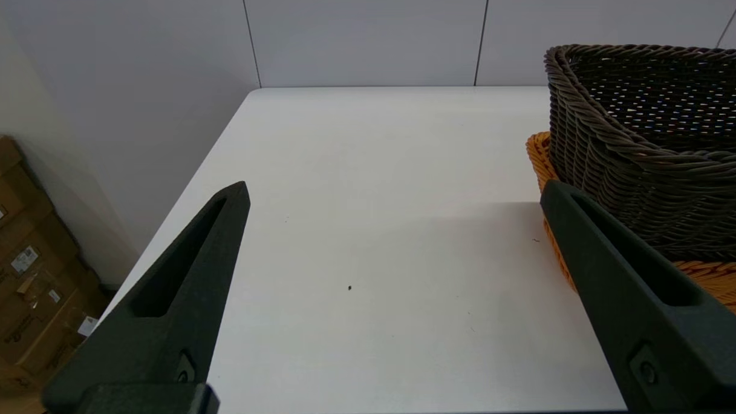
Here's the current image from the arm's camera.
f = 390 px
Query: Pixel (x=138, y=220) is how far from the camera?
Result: 95 centimetres
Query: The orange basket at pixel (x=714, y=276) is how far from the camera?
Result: 26 centimetres
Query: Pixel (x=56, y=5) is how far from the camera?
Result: 64 centimetres
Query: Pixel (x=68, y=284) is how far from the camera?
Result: 107 centimetres
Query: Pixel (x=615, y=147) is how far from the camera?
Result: 22 centimetres
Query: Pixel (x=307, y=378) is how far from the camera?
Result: 30 centimetres
